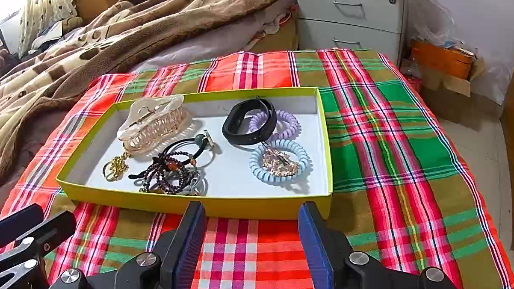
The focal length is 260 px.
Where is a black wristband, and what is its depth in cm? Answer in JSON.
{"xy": [236, 115], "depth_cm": 29.2}
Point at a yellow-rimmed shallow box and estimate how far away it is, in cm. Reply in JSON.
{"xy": [226, 183], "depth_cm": 24.2}
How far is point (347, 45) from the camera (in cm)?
86.0
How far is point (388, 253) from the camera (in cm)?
16.9
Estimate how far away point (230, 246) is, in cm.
19.7
